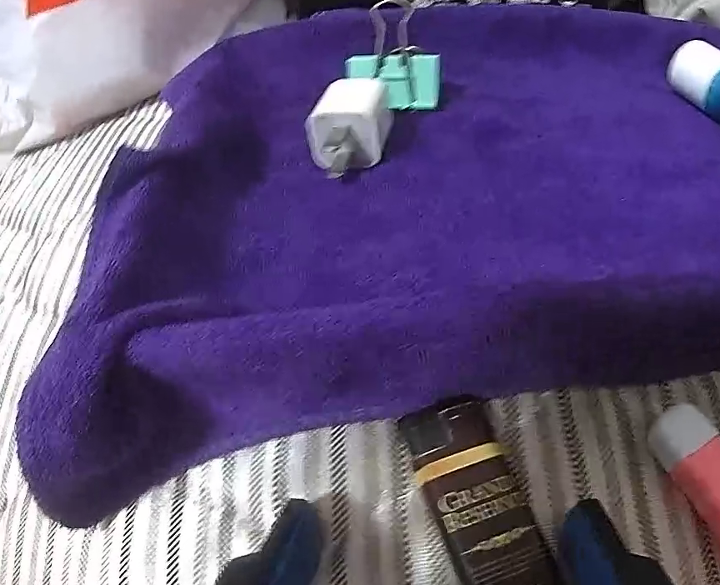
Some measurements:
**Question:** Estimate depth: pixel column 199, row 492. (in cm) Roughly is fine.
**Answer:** ~13 centimeters.

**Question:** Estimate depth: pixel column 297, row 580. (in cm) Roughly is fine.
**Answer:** ~9 centimeters.

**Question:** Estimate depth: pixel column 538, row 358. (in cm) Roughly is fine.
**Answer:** ~12 centimeters.

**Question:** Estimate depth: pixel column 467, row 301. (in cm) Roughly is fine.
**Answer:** ~11 centimeters.

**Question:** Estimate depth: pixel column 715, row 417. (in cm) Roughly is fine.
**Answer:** ~12 centimeters.

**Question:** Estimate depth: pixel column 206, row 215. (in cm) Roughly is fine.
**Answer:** ~18 centimeters.

